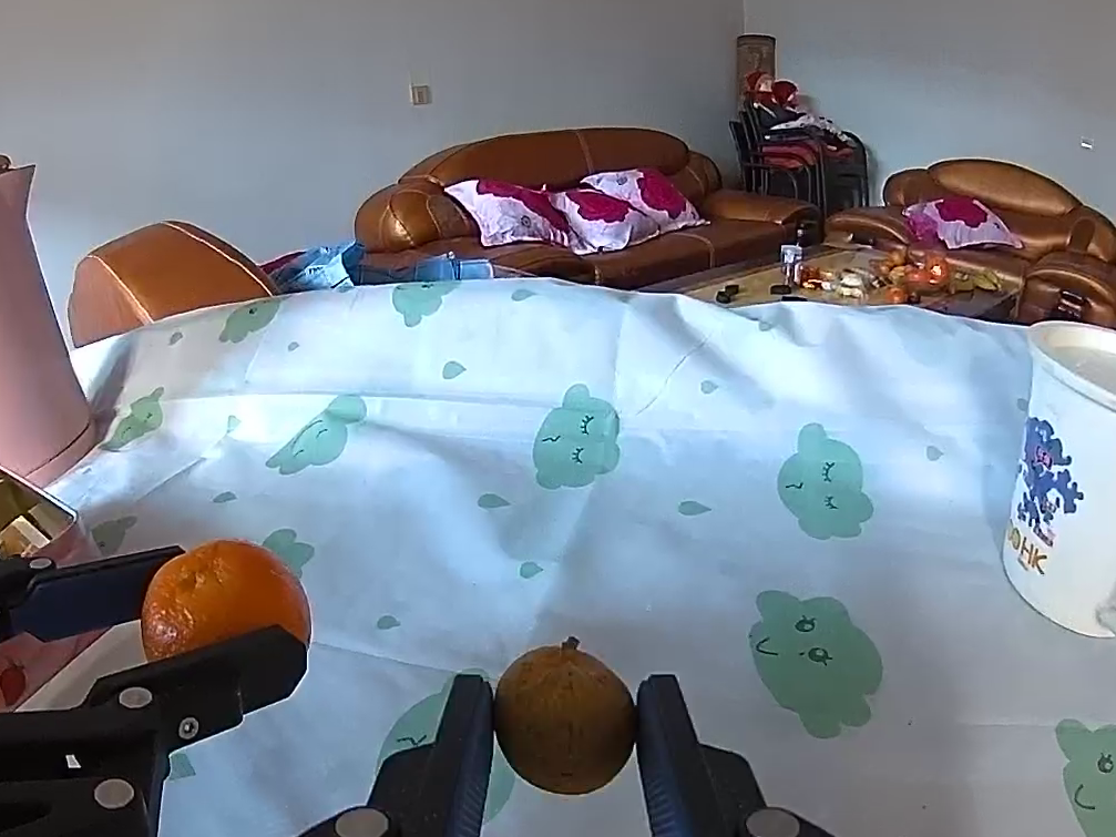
[request] The gripper is over the orange at pixel 208,594 and must go to the small brownish-yellow round fruit at pixel 565,718. Which way across the image should it move, right or left?
[reply] Right
[request] Always grabbing the rightmost remaining item in view, which of the small brownish-yellow round fruit at pixel 565,718 or the orange at pixel 208,594 gets picked second?
[reply] The orange
